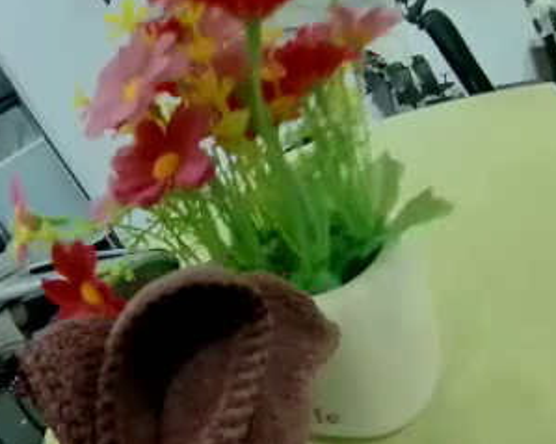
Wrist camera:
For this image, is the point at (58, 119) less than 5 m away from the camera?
Yes.
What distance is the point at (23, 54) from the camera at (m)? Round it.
1.9 m.
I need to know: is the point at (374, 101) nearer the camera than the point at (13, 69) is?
No.
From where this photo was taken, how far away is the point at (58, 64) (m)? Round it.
2.2 m.
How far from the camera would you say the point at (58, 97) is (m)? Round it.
2.2 m.
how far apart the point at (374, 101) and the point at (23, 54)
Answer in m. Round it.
4.9 m.
